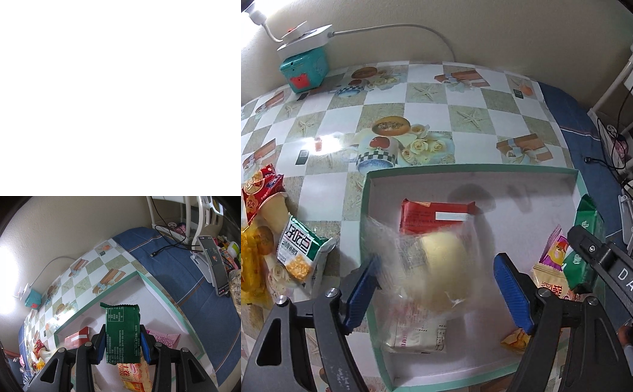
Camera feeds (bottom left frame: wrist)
Quick one: is the dark green packet @ (122, 332) under 1.7 centimeters wide? No.
From where this photo was taken, how far away is the dark green packet @ (122, 332)? Reply in plain English. Estimated at 9.7 centimeters.
what is distance between the dark green packet @ (122, 332) and the orange packet @ (134, 375)
Reply in plain English. ~7.9 centimeters
